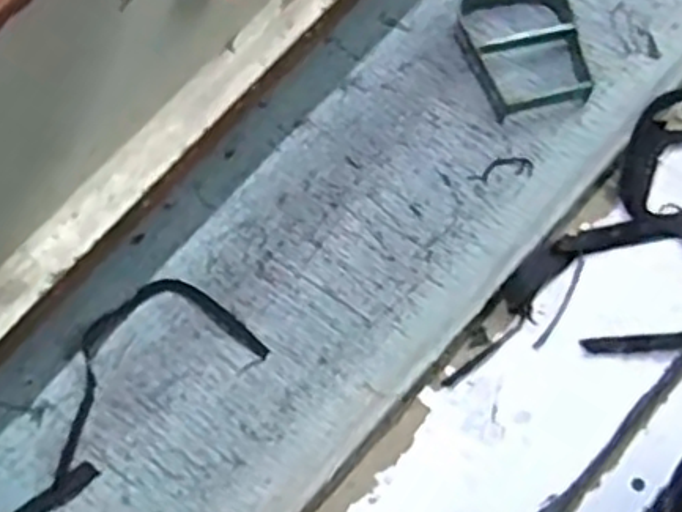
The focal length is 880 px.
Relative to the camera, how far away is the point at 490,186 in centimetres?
64.3

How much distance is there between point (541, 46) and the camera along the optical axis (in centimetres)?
66.3

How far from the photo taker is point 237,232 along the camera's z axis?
64.3cm

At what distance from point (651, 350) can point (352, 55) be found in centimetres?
30.8

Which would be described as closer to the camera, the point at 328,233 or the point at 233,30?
the point at 233,30

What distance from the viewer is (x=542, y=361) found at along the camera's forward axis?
0.636 meters

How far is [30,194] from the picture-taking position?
0.526 m

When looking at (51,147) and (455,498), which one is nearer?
(51,147)

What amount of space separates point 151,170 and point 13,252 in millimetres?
98

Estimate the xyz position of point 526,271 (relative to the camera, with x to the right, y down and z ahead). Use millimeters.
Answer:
(132, 11, 640)

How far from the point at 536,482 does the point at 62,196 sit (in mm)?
371

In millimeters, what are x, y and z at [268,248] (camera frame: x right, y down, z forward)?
(-53, -6, 638)

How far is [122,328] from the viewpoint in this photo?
0.624m

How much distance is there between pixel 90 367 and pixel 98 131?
177mm

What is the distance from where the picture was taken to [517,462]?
617 mm

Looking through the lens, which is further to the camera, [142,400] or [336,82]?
[336,82]

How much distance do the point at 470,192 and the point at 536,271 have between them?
2.89 inches

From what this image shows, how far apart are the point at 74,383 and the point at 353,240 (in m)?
0.225

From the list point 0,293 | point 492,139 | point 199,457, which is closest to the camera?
point 0,293

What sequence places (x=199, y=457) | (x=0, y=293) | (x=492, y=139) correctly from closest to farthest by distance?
(x=0, y=293), (x=199, y=457), (x=492, y=139)

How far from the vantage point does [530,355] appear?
63.8 centimetres

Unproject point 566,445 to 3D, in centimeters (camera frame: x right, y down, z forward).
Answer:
(15.5, 13.1, 61.9)

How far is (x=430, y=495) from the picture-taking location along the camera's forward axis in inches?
24.09
